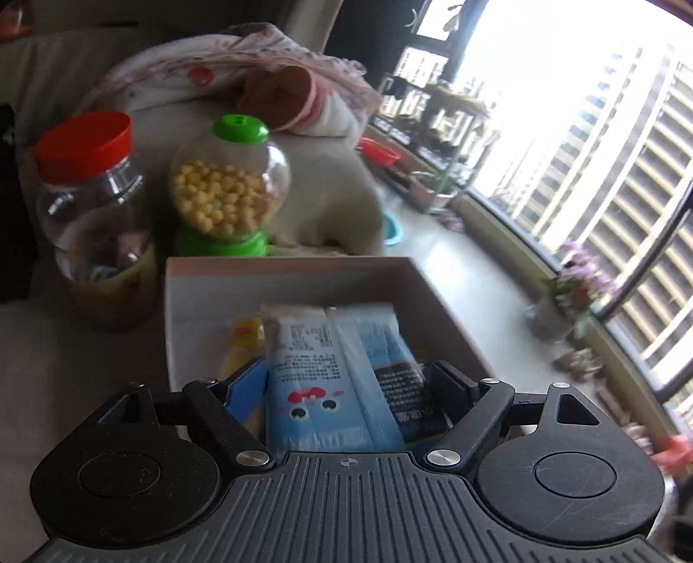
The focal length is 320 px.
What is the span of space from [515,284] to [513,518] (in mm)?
2074

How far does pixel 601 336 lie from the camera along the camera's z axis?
1408 mm

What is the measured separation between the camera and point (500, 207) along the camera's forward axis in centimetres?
212.6

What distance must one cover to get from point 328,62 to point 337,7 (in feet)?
1.131

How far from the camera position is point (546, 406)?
0.243ft

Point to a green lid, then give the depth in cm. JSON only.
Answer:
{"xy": [239, 129], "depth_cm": 17.3}

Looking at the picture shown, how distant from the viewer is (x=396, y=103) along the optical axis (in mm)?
2243

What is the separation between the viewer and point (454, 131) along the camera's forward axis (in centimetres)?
195.2

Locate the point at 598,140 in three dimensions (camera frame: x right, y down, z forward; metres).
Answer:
(1.731, -1.007, 1.561)

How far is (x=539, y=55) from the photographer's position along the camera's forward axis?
158.7 cm

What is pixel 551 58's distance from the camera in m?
1.539

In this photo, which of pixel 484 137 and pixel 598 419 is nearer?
pixel 598 419

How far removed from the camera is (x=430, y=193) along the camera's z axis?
2009mm

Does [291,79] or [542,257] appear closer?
[291,79]

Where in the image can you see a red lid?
(85, 143)

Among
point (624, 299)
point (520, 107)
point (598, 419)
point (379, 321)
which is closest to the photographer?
point (598, 419)

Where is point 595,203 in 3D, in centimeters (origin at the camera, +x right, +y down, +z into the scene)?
(171.2, -57.3, 170.7)

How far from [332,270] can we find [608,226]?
231.6 centimetres

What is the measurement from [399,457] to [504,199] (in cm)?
243.9
